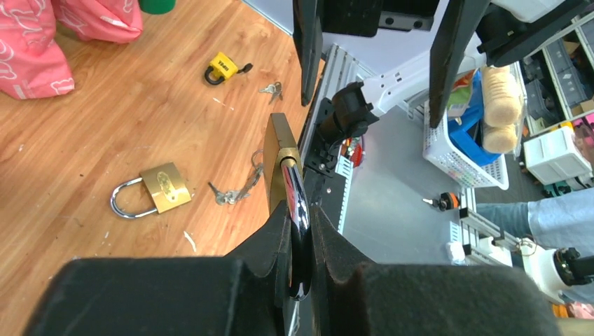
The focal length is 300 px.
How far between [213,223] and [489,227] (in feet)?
2.549

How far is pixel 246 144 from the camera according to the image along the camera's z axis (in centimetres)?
56.2

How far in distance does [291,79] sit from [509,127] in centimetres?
56.3

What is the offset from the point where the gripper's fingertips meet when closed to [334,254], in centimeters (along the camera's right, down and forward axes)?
(0.9, 0.4, -6.7)

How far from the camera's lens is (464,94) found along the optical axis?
2.581 feet

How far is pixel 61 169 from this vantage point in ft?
1.292

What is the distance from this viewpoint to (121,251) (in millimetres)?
395

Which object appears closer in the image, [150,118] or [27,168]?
[27,168]

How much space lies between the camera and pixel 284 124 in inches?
6.51

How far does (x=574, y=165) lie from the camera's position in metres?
2.984

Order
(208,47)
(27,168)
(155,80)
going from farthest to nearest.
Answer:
1. (208,47)
2. (155,80)
3. (27,168)

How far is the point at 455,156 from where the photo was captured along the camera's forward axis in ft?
2.540

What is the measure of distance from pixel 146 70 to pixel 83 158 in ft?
0.610

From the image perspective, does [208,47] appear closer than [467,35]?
No

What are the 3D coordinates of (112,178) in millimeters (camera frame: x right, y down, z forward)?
(-267, 11, 422)

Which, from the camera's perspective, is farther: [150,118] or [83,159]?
[150,118]

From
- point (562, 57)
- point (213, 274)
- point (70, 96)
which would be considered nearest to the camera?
point (213, 274)

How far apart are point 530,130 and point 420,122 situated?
146.75 inches

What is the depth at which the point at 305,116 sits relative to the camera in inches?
26.33

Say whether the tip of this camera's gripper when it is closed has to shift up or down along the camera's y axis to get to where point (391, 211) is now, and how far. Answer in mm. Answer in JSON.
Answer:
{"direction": "down", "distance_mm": 74}

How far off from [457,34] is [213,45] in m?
0.552

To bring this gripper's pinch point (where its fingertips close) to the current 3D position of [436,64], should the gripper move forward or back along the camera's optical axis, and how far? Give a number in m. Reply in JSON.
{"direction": "forward", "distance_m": 0.031}

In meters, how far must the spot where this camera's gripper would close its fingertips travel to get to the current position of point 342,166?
0.527

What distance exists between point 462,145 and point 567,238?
583 mm

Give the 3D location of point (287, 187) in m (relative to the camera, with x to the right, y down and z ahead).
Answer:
(-0.006, 0.007, 0.132)

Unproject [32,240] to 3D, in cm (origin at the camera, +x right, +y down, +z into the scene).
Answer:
(-31.9, 8.2, 35.3)

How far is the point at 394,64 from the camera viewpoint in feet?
2.746
